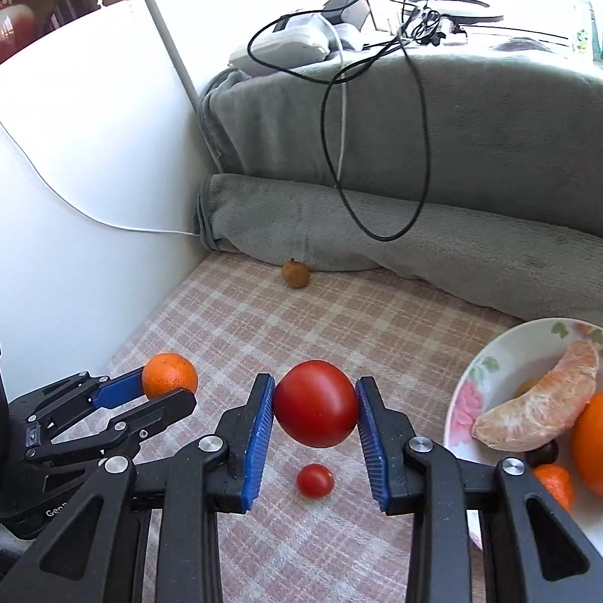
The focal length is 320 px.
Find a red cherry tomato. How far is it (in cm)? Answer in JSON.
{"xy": [316, 407], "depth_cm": 10.1}
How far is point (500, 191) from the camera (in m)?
0.210
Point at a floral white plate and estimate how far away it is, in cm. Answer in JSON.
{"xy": [523, 354], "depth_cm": 18.6}
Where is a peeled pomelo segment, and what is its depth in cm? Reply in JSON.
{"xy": [523, 423], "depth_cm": 14.1}
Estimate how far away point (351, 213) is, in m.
0.264
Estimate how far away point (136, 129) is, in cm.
30.0
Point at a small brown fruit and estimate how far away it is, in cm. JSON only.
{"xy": [296, 274], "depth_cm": 31.9}
